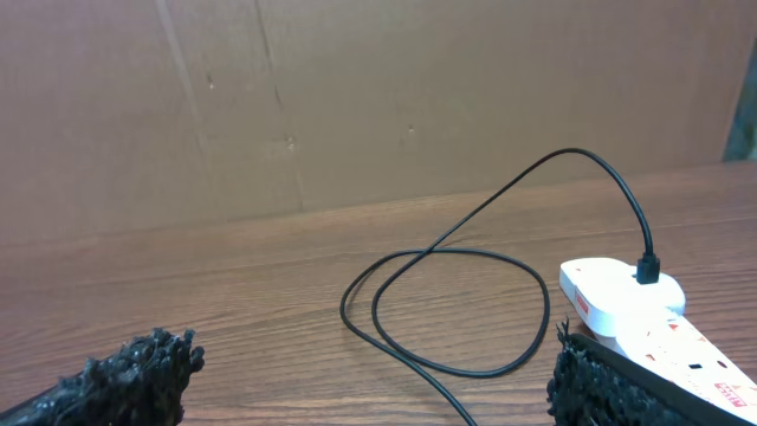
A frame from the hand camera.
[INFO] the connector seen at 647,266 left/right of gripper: Right.
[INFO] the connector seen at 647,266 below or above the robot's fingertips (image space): Above.
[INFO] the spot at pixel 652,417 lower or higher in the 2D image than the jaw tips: Lower.
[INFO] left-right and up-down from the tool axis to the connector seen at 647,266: Right by 8 inches and down by 3 inches.
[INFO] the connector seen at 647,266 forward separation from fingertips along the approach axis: 7 inches.
